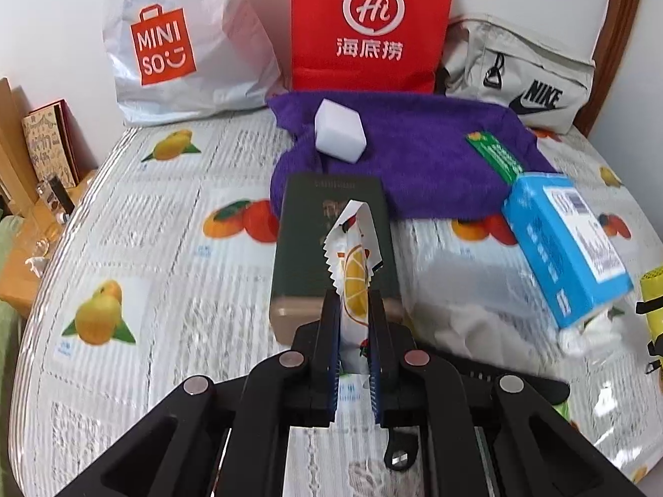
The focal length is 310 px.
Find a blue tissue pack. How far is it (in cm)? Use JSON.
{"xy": [566, 244], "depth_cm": 22.7}
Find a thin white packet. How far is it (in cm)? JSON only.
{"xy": [354, 254], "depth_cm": 13.7}
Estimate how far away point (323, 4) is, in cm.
34.2
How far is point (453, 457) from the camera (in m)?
0.044
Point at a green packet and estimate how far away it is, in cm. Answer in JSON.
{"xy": [499, 156], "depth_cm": 38.1}
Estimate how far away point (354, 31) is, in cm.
37.5
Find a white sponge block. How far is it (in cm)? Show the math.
Pixel: (341, 131)
Edge pixels: (314, 122), (366, 142)
Span in the image = √((366 - 314)² + (142 - 122)²) = 56 px
True span ≈ 6.2 cm
Distance = focal length · true span / span in the image = 310 · 6.2 / 56 = 34.3 cm
